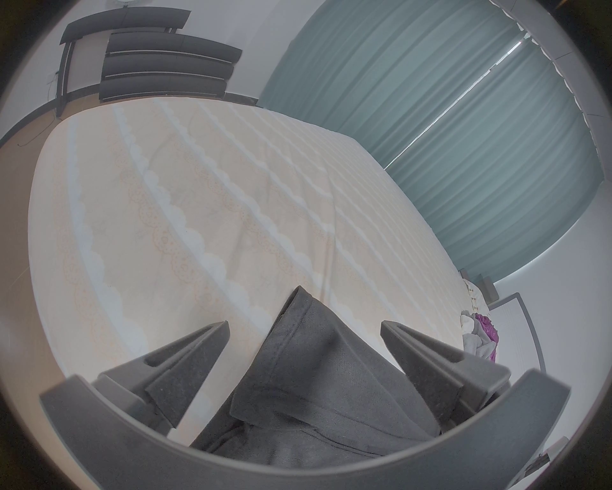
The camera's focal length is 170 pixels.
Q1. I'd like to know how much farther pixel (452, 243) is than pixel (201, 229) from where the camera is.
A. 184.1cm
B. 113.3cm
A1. B

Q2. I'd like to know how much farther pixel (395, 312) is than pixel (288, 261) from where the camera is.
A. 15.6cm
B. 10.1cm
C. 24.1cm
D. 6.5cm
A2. D

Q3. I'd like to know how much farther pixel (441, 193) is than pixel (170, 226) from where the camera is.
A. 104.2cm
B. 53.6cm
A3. A

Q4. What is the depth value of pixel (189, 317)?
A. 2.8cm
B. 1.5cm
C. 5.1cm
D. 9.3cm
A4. D

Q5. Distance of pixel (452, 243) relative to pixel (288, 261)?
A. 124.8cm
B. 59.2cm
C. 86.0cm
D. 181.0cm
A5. D

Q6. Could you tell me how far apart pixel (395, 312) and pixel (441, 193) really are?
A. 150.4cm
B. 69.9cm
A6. A

